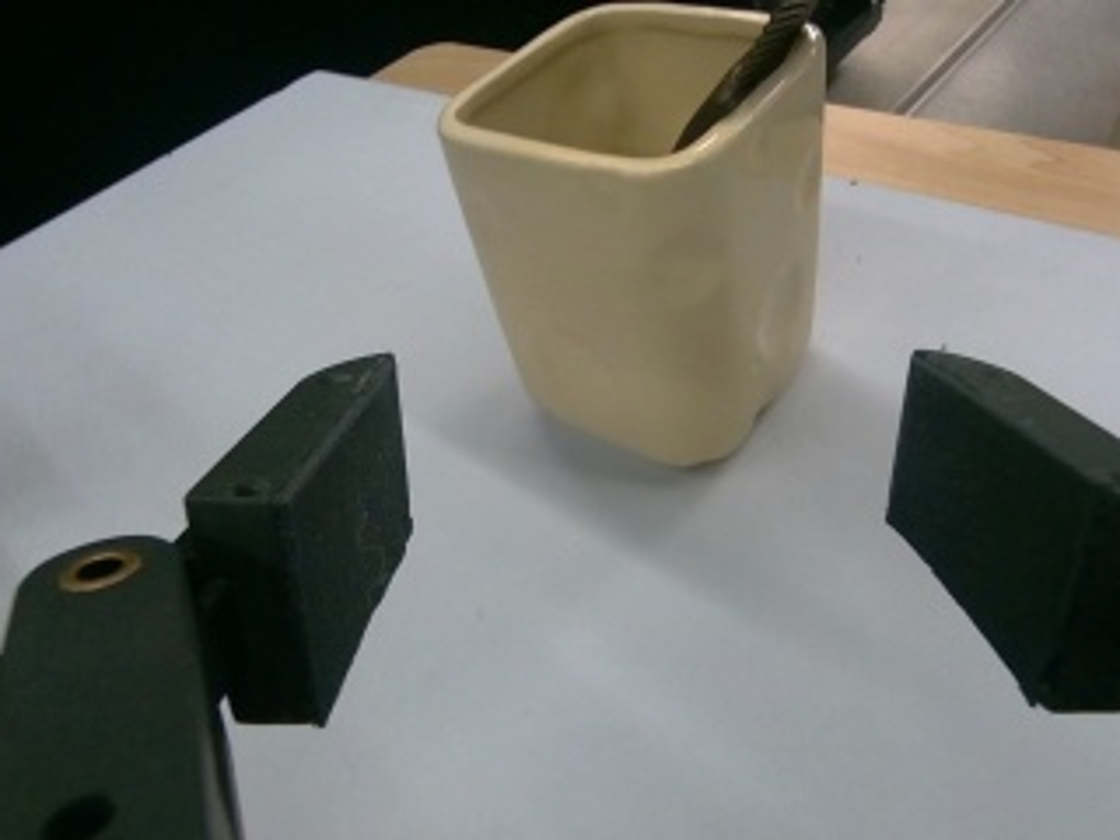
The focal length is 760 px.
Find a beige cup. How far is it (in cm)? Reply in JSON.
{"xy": [645, 239], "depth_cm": 17.6}
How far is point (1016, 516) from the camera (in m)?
0.082
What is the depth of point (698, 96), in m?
0.229
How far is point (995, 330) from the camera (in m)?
0.270
